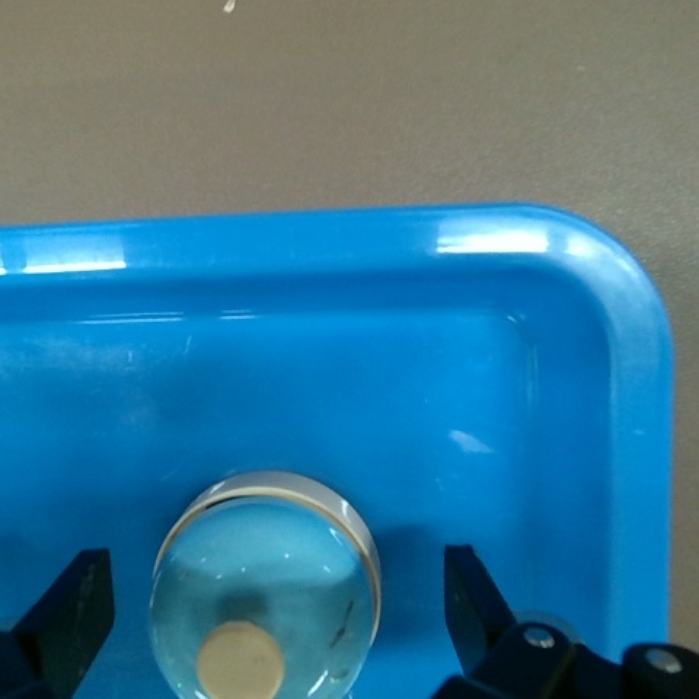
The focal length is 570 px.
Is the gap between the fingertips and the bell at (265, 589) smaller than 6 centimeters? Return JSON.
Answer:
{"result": true}
